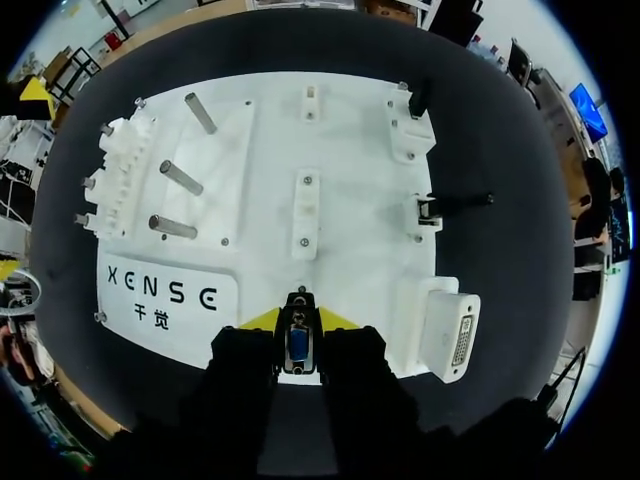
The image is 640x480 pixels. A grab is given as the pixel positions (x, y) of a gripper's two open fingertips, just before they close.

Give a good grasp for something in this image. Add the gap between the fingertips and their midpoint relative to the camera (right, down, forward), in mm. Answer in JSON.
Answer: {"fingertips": [[287, 105], [332, 106]], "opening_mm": 36, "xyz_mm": [1, -101, 146]}

